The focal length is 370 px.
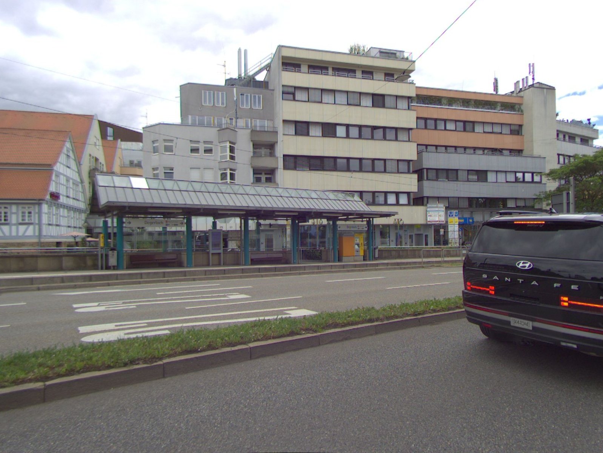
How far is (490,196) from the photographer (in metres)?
62.8

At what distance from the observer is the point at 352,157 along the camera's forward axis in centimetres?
4461

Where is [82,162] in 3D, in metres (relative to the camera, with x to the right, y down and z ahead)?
(-25.59, -7.12, 42.77)

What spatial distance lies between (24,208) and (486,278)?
34892 millimetres

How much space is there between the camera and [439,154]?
173 feet

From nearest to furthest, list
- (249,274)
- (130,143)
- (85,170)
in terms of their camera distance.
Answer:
(249,274)
(85,170)
(130,143)

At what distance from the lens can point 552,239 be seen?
547 centimetres

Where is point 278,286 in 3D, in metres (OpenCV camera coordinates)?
(-0.74, 1.83, 11.71)

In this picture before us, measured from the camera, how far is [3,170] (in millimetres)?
30022

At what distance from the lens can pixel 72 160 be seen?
36.9 m

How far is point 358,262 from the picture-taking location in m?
24.1

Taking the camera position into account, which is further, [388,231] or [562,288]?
[388,231]

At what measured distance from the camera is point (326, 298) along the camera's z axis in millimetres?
8886

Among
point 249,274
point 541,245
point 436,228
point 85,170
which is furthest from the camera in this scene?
point 436,228

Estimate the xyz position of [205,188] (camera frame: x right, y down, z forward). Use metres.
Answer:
(-5.87, -2.24, 22.59)

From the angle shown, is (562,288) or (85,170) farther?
(85,170)

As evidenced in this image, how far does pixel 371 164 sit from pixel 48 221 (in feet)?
112

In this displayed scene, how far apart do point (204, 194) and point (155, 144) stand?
21349mm

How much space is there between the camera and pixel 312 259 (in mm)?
27191

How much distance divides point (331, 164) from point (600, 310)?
4128 cm

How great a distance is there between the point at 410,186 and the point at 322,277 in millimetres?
34478

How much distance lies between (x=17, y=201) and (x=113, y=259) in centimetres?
1770

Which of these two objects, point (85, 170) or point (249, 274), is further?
point (85, 170)
